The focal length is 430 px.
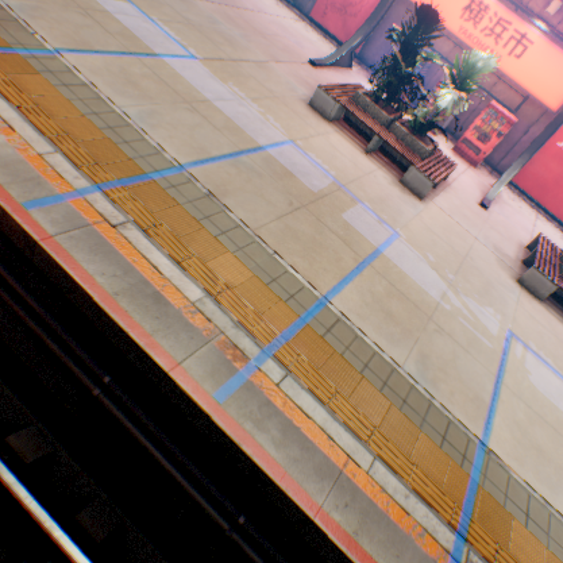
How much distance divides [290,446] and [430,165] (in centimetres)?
856

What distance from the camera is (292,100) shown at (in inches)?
428

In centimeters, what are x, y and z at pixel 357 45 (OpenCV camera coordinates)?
(273, -848, 1474)

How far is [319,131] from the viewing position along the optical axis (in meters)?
10.4

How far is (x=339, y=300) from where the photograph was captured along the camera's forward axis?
6.48m

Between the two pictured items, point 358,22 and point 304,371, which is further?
point 358,22

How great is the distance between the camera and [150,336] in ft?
15.7

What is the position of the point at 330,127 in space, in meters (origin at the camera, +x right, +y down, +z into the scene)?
(1.29, -3.99, 10.86)

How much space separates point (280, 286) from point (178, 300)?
4.84 feet

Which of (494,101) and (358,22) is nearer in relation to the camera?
(494,101)

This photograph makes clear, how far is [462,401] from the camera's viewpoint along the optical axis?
20.4ft

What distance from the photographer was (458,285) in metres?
8.46

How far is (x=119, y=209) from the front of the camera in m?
5.77

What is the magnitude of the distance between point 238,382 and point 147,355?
3.19 ft

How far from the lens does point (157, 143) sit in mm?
7047

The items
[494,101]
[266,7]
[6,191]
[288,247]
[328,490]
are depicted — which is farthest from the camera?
[266,7]

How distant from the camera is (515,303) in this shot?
359 inches

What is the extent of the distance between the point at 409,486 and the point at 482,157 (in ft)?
43.0

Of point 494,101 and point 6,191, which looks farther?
point 494,101

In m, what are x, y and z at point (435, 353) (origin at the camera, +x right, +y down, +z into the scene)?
(2.46, 1.13, 6.67)

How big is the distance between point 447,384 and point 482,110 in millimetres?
12589

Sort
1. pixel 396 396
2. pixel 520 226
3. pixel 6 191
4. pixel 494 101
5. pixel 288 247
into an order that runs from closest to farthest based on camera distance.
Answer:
pixel 6 191 < pixel 396 396 < pixel 288 247 < pixel 520 226 < pixel 494 101

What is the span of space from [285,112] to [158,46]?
9.81 feet
